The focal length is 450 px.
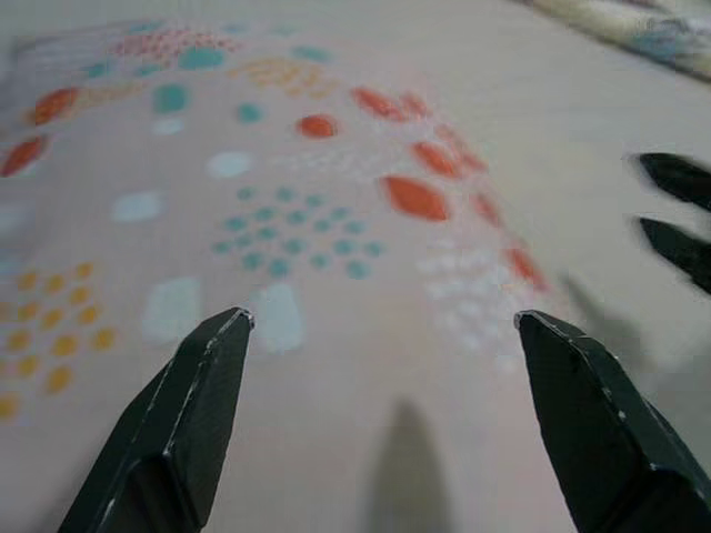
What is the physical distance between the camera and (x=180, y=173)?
0.674ft

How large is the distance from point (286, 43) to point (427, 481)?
28.3 centimetres

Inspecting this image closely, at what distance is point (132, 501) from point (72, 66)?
9.86 inches

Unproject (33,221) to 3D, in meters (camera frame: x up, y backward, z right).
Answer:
(0.016, -0.171, -0.122)

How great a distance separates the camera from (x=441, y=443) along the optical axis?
0.455 ft

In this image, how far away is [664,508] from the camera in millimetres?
65

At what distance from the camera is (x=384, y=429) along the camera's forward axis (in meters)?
0.14

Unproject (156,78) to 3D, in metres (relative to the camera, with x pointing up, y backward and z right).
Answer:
(0.102, -0.246, -0.110)

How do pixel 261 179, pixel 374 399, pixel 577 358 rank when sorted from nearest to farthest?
1. pixel 577 358
2. pixel 374 399
3. pixel 261 179

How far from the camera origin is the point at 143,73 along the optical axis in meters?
0.25

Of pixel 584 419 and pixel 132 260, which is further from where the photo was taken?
pixel 132 260

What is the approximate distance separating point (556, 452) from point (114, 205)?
18.0cm

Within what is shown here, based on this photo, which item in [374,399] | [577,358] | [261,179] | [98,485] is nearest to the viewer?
[98,485]

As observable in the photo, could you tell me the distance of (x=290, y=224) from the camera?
198 millimetres

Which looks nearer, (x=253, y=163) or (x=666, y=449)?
(x=666, y=449)

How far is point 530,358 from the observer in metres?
0.11

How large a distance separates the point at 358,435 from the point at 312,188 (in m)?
0.12

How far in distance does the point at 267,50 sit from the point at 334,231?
166 mm

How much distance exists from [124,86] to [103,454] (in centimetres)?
22.5

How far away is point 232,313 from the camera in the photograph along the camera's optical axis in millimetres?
104

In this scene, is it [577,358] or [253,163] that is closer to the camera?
[577,358]

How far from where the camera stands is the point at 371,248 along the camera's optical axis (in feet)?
0.63

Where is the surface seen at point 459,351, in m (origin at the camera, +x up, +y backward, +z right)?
(-0.031, -0.163, 0.037)
